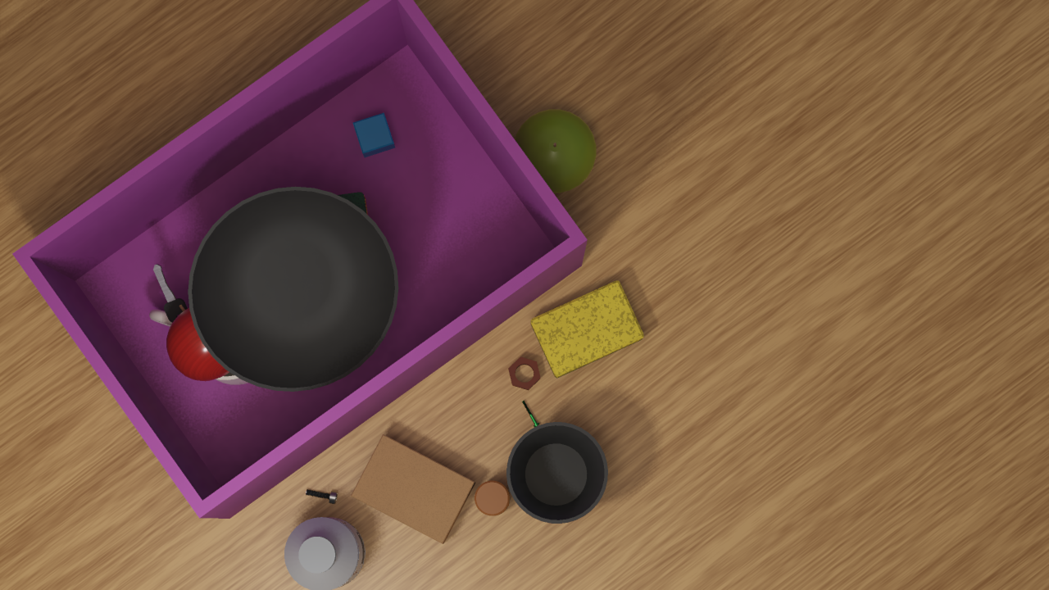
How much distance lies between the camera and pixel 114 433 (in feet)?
7.729

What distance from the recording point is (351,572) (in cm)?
224.0

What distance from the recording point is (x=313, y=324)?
224.8cm

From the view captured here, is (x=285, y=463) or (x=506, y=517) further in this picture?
(x=506, y=517)

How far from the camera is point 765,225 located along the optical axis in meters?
2.371

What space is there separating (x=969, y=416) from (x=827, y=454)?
129 millimetres

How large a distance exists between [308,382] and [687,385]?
13.69 inches

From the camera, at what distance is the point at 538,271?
84.51 inches

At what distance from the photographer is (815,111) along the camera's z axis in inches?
93.67

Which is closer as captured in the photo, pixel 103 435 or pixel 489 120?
pixel 489 120

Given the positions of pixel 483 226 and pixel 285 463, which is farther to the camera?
pixel 483 226

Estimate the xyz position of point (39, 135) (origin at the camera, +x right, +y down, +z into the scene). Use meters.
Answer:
(-0.430, -0.141, 2.378)

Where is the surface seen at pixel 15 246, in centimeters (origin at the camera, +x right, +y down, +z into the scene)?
(-44.9, -4.3, 237.0)

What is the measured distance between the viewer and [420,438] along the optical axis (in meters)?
2.355

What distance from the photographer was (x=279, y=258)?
7.312 ft

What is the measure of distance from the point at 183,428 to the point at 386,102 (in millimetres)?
339

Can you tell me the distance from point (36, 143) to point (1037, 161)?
0.886 meters
